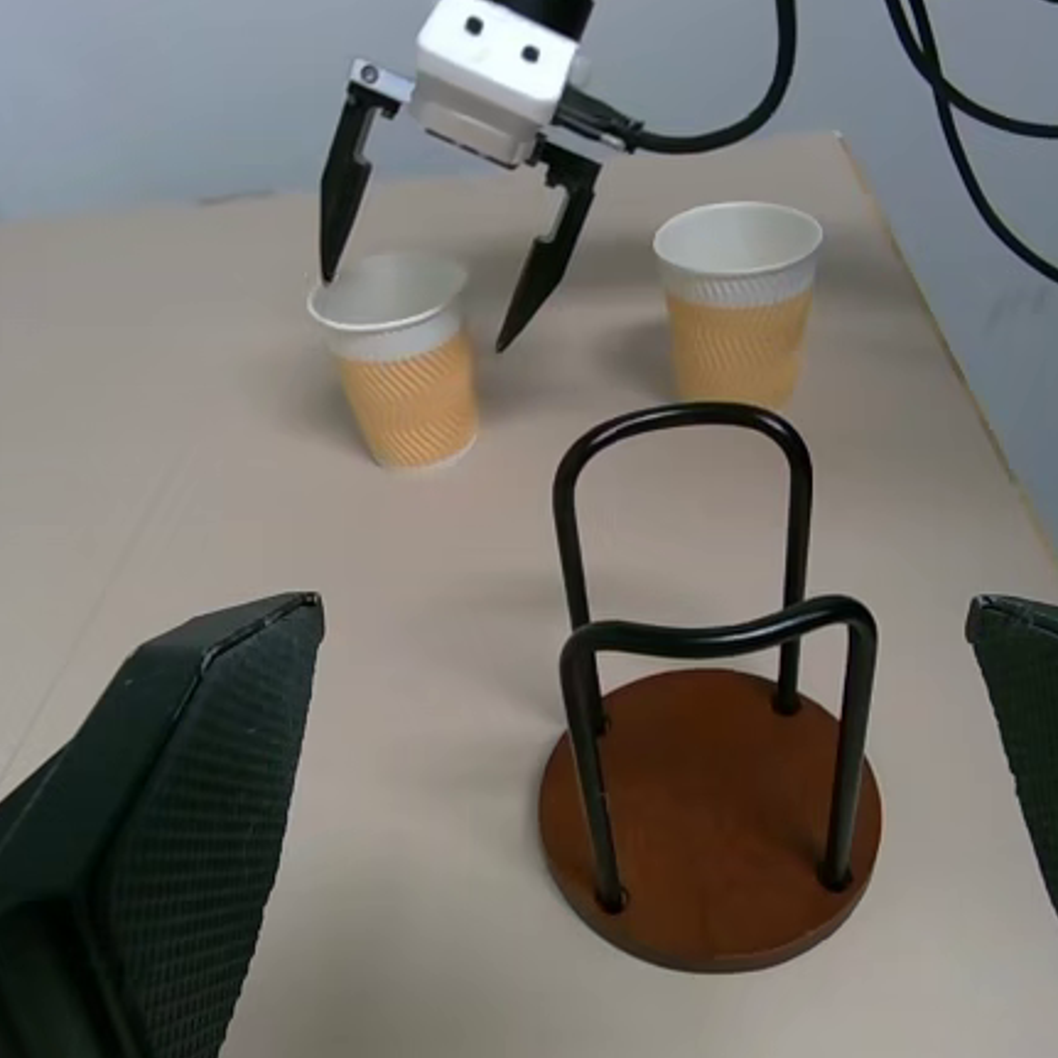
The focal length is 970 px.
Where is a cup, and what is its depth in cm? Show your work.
Pixel: (747, 312)
Edges: (665, 294), (809, 310)
Span in the image = sqrt((809 - 665)**2 + (310 - 294)**2) = 145 px
Physical span ~ 6.1 cm
Depth = focal length * physical span / span in the image = 970 * 6.1 / 145 = 40.8 cm
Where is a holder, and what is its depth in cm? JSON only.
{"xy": [730, 867], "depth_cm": 27.1}
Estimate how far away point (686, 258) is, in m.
0.44
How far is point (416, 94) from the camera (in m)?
0.33
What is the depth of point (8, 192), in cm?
92.0
